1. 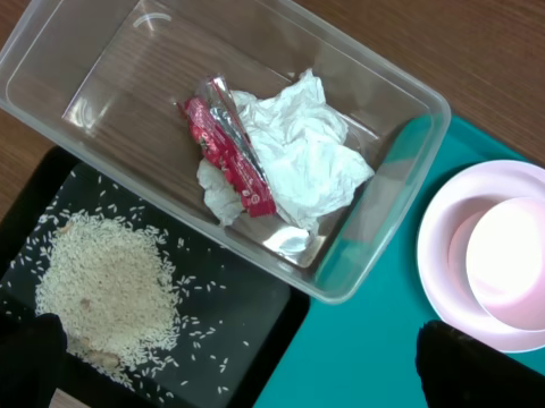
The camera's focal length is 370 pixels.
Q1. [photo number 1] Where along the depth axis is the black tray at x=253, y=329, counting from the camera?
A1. 36cm

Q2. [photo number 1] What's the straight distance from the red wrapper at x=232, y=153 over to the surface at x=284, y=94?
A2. 8cm

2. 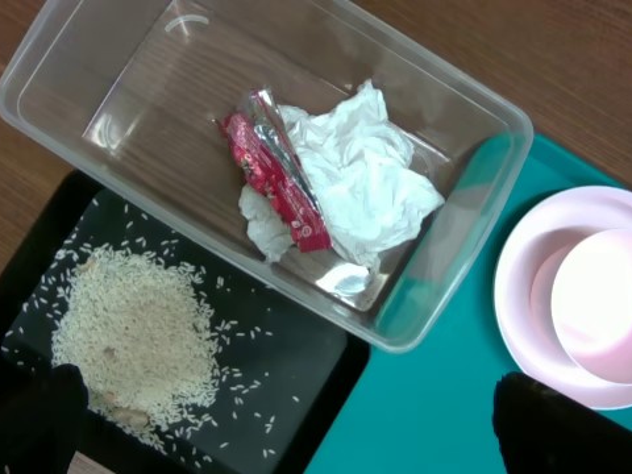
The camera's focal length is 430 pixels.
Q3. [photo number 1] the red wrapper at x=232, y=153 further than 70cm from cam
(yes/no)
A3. no

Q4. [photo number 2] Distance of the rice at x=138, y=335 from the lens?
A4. 35cm

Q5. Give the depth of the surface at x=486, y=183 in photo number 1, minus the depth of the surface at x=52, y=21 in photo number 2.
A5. 12cm

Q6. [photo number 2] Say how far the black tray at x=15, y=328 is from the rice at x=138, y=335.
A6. 10cm

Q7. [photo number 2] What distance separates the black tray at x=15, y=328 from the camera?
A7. 34cm

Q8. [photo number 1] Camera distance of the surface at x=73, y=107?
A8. 35cm

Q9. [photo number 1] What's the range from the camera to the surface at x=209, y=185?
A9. 35cm

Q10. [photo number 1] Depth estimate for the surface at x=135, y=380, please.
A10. 34cm

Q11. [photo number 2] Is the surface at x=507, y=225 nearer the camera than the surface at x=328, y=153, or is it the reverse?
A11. the surface at x=328, y=153

